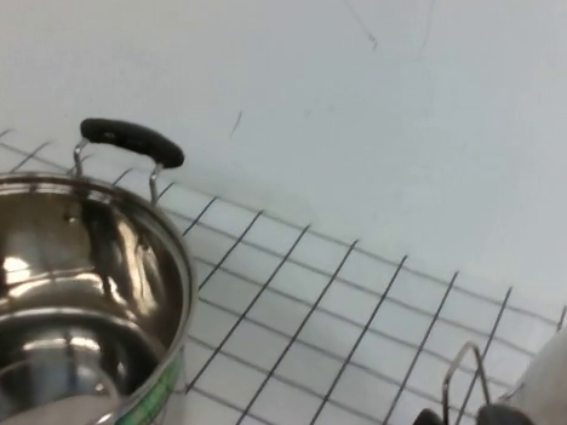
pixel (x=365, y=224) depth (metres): 0.664
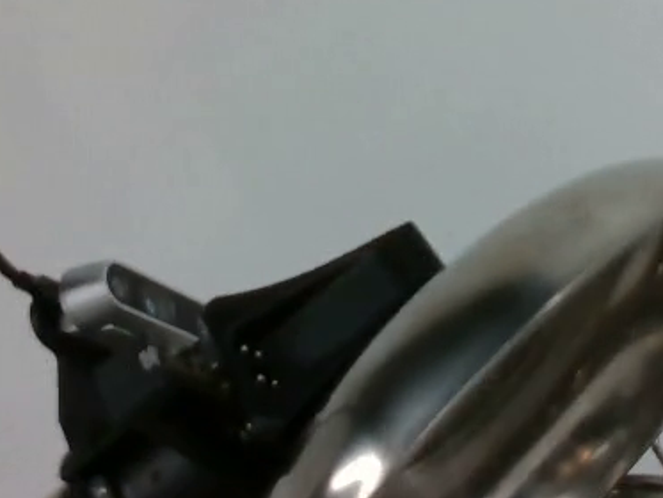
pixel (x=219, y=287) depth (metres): 0.740
